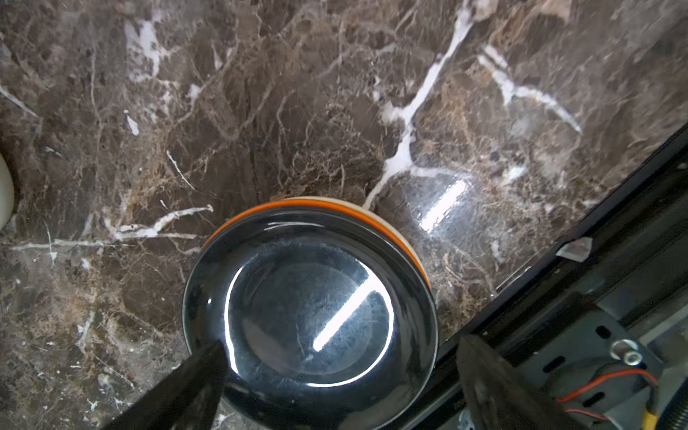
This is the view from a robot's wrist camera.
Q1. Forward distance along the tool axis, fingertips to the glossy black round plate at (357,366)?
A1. 36mm

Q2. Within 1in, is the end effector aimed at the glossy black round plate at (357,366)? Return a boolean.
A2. false

